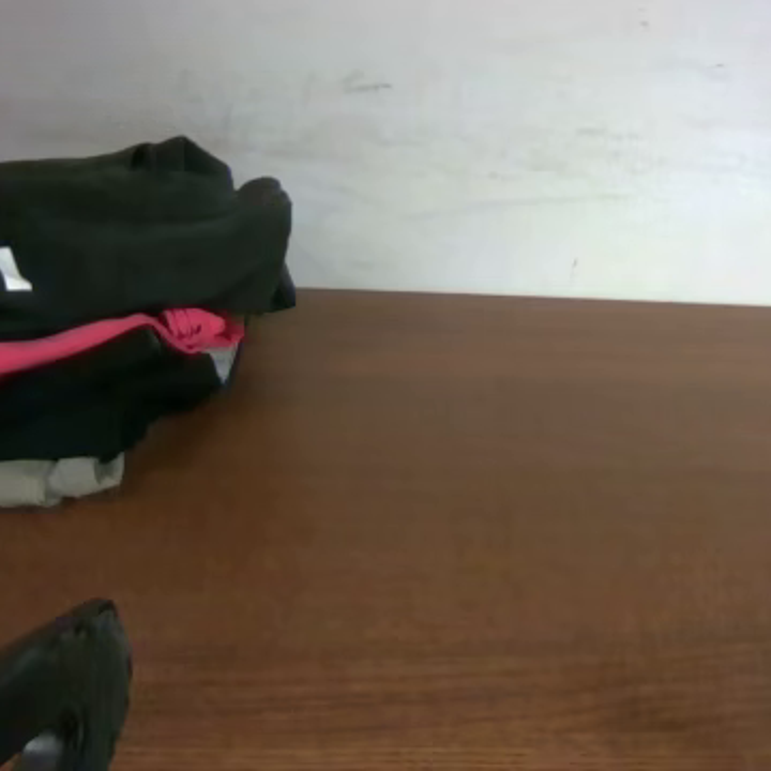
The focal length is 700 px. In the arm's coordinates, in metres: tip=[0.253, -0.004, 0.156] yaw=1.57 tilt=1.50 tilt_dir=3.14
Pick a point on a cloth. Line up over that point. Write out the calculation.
Cloth: pixel (18, 249)
Going straight down, the gripper lands: below the image
Gap right in the image ≈ -0.239 m
Gap up in the image ≈ 0.287 m
Image right, in the arm's axes = (cos(yaw), sin(yaw)) = (cos(1.57), sin(1.57)) = (0.001, 1.000)
Image up, in the arm's axes = (-sin(yaw), cos(yaw)) = (-1.000, 0.001)
Move = gap right × image right + gap up × image up = -0.239 × (0.001, 1.000) + 0.287 × (-1.000, 0.001) = (-0.287, -0.239) m
Target = tip + move = (0.253, -0.004) + (-0.287, -0.239) = (-0.034, -0.243) m
Length of the move = √((-0.287)² + (-0.239)²) = 0.373 m
Lined up before the move (within 0.02 m)? 0.373 ≥ 0.02, so no
